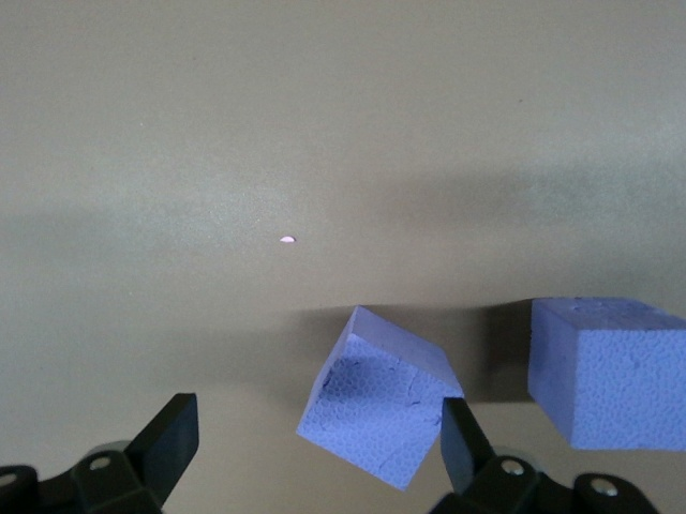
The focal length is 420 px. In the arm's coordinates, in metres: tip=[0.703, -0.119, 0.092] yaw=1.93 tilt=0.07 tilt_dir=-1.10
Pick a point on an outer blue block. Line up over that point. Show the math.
Outer blue block: at (384, 380)
Where the gripper would land: (330, 384)
Offset right in the picture ≈ 0.026 m
Offset up in the picture ≈ 0.002 m
Picture right, in the arm's axes = (cos(yaw), sin(yaw)) = (cos(1.93), sin(1.93)) = (-0.352, 0.936)
Picture up, in the arm's axes = (-sin(yaw), cos(yaw)) = (-0.936, -0.352)
Move = offset right · picture right + offset up · picture up = 0.026 · (-0.352, 0.936) + 0.002 · (-0.936, -0.352) = (-0.011, 0.024) m
Target = tip + move = (0.703, -0.119) + (-0.011, 0.024) = (0.692, -0.095) m
Distance to move = √((-0.011)² + 0.024²) = 0.026 m
Already lined up (within 0.02 m)? 0.026 ≥ 0.02, so no
